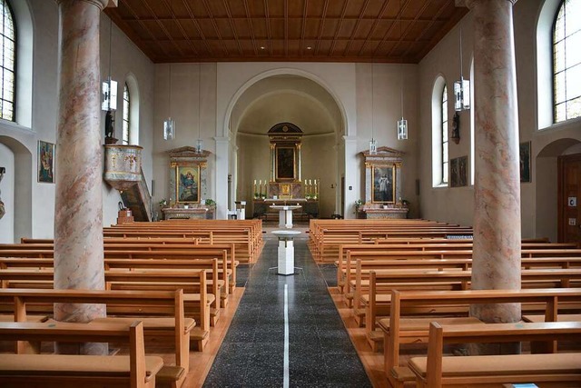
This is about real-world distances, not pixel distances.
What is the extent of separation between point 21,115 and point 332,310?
28.5 ft

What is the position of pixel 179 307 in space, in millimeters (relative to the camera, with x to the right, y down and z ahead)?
(-835, 852, 3248)

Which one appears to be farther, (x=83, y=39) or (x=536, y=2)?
(x=536, y=2)

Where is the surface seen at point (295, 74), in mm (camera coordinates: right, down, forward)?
(209, -5018, 18109)

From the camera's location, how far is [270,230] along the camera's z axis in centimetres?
1750

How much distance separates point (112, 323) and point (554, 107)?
1018 cm

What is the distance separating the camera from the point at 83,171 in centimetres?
370

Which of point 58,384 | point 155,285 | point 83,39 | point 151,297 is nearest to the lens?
point 58,384

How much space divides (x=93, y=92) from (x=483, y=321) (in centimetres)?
393

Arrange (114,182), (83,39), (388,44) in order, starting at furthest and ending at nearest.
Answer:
(388,44) → (114,182) → (83,39)

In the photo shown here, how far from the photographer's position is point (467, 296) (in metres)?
3.09

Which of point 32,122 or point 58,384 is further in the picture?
point 32,122

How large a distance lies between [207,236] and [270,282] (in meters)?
2.33

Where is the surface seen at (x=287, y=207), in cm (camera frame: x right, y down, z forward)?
(-12, 50, 1584)

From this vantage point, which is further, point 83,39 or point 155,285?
point 155,285

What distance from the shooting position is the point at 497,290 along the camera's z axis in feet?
11.0

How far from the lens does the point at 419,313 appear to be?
4.37 m

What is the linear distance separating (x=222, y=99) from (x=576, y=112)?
12688mm

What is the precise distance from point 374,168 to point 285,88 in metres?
5.96

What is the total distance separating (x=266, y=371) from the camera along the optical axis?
3689 mm

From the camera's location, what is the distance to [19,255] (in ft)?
20.3

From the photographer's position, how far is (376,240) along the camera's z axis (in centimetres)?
761

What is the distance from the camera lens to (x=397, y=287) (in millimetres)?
5105
